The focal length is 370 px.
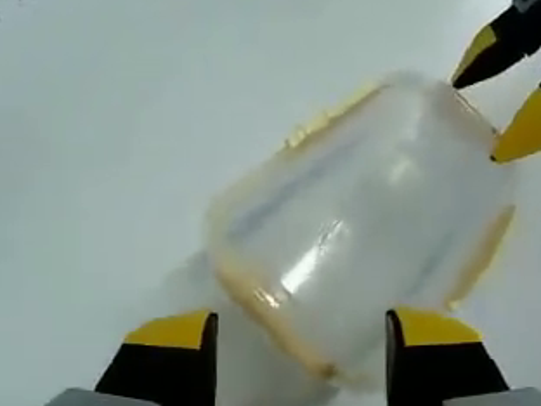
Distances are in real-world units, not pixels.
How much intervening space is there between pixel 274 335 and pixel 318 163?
121mm

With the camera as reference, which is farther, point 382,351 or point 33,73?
point 33,73

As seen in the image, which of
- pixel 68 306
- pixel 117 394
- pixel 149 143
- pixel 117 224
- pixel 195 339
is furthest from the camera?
pixel 149 143

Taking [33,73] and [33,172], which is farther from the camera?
[33,73]

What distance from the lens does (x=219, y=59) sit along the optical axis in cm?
28.0

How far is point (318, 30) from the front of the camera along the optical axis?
317 millimetres

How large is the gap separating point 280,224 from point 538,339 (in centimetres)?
22.5

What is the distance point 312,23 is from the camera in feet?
1.052

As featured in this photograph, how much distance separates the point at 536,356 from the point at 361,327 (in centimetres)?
15.6

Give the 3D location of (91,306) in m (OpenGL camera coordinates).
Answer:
(-0.104, -0.063, -0.190)

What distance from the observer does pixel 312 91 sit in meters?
0.283

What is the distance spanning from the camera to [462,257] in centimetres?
24.2

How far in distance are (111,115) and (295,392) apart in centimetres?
21.6

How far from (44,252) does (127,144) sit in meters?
0.093

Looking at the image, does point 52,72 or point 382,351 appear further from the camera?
point 52,72

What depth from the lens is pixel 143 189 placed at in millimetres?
225

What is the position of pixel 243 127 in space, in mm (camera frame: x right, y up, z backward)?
(-20, 53, -258)

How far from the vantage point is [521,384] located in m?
0.204

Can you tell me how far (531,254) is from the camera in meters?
0.253

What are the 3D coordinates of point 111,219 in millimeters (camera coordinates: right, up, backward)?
(-98, -13, -214)

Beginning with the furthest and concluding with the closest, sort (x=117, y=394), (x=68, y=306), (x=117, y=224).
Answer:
(x=117, y=224)
(x=68, y=306)
(x=117, y=394)

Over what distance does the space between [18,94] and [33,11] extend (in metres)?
0.110

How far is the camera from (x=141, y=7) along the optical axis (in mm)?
292
